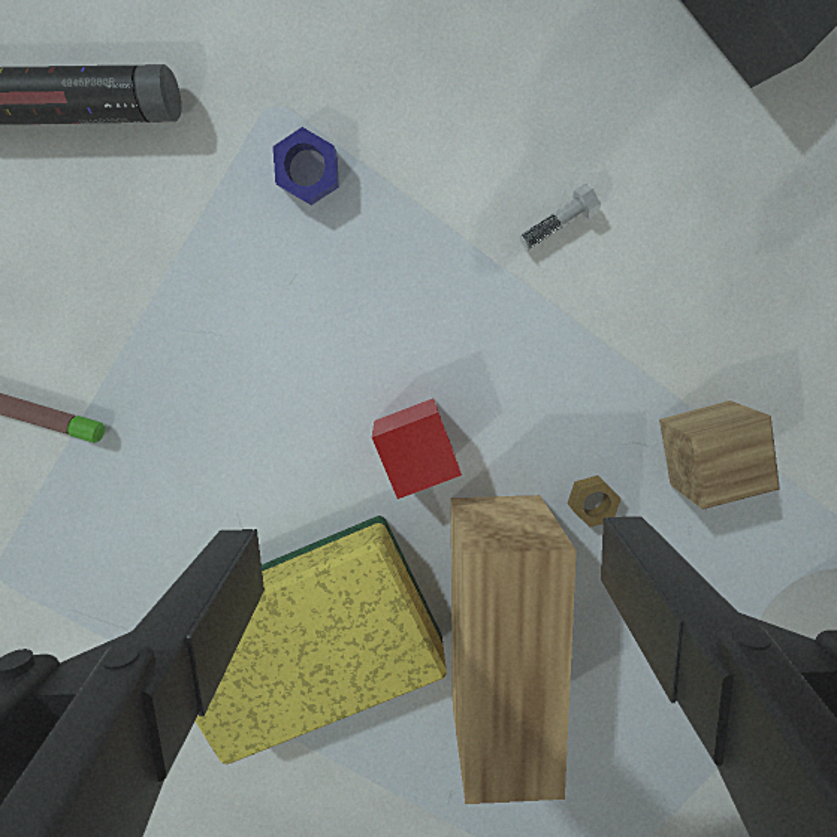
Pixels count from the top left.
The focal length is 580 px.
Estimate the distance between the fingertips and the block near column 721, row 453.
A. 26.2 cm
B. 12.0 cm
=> B
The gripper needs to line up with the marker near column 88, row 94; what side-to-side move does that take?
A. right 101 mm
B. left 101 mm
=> B
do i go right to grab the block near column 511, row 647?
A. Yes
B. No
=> A
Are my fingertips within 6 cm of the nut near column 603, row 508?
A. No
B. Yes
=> A
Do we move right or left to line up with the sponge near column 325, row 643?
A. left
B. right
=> A
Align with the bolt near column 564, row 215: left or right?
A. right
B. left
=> A
